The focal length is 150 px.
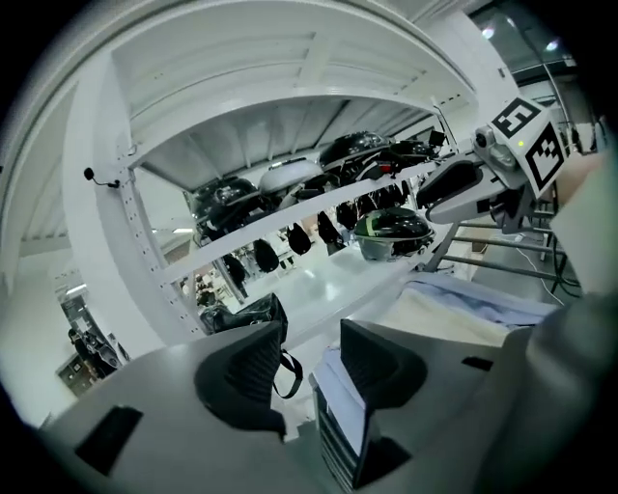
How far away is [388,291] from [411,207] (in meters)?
1.33

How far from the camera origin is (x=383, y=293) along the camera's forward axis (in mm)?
601

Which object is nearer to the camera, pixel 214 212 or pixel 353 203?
pixel 214 212

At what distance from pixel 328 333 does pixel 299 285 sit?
16.36 inches

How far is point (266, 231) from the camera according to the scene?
0.43 m

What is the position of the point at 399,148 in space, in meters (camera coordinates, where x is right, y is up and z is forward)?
(0.659, 0.721, 0.835)

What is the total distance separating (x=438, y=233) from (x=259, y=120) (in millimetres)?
1168

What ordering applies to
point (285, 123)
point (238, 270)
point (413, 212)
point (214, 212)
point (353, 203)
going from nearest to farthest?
point (214, 212), point (285, 123), point (413, 212), point (238, 270), point (353, 203)

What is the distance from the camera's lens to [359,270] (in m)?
0.78

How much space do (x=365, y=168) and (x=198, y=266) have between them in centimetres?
68.6

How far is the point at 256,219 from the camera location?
46.8 cm

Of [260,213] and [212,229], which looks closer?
[212,229]

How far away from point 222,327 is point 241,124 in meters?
0.76

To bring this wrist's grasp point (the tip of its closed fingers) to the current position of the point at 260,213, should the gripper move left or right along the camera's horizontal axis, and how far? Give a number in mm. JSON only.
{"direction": "left", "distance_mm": 173}

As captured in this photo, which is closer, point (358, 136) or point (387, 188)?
point (358, 136)

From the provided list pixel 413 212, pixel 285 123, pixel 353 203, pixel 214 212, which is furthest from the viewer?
pixel 353 203

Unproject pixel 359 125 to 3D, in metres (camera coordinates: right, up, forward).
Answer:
(0.378, 0.892, 0.854)

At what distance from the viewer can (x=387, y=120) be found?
2.705ft

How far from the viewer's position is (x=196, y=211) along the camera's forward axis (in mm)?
444

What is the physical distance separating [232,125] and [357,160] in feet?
1.76

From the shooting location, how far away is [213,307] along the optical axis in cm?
40.8

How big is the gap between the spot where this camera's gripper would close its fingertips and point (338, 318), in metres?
0.52

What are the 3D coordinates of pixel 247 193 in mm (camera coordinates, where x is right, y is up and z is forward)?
(-215, 194, 485)

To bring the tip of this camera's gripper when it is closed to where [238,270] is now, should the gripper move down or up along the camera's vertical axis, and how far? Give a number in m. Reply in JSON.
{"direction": "down", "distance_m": 0.111}

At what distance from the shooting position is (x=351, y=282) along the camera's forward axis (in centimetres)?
71.9

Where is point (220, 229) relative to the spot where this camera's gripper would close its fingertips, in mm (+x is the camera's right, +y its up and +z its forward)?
(-278, 111, 303)

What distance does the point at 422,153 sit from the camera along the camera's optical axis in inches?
28.30
